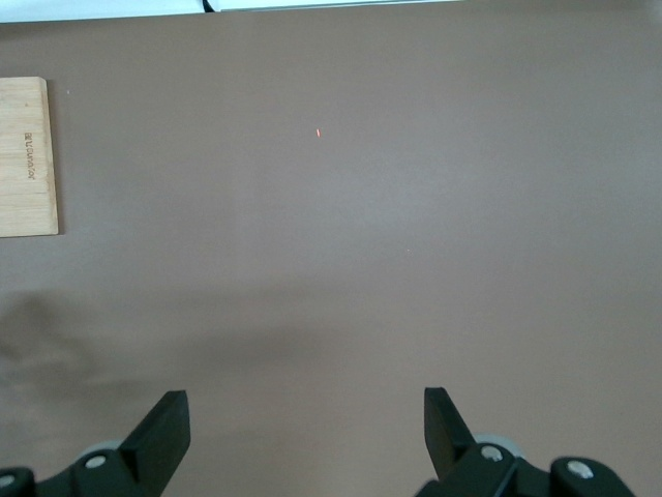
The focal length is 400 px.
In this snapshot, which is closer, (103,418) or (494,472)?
(494,472)

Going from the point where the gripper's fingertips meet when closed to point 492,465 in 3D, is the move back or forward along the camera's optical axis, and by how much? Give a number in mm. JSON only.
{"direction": "back", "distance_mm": 65}

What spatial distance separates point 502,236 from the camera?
2.070 feet

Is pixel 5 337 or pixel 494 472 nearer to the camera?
pixel 494 472

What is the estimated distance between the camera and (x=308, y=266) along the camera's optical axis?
629 mm

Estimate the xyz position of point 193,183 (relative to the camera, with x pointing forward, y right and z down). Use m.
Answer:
(0.622, -0.217, -0.103)

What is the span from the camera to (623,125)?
62.6 cm

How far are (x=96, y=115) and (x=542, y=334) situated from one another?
2.568 ft

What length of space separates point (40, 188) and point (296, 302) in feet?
1.394

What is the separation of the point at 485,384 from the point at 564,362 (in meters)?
0.132

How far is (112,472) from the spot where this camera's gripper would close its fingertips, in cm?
7.9

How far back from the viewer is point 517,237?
0.631 meters

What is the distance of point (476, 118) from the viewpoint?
0.623m

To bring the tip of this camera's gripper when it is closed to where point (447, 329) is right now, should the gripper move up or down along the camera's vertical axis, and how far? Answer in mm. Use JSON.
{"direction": "down", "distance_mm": 67}

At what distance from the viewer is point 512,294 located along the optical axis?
2.083 ft

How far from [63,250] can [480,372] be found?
2.255 feet

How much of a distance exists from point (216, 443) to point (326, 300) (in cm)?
29.0

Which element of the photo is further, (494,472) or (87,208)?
(87,208)

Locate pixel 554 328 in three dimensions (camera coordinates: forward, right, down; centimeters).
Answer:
(63.8, 35.5, 12.6)

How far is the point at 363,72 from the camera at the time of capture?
61.9cm

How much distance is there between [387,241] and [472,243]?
134 millimetres

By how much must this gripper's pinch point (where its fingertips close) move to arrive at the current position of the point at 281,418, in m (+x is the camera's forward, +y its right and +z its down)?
(0.474, -0.072, 0.210)

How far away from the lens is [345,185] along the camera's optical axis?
625mm

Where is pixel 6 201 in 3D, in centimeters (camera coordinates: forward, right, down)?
(60.0, -49.5, -7.4)

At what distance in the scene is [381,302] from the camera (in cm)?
63.3
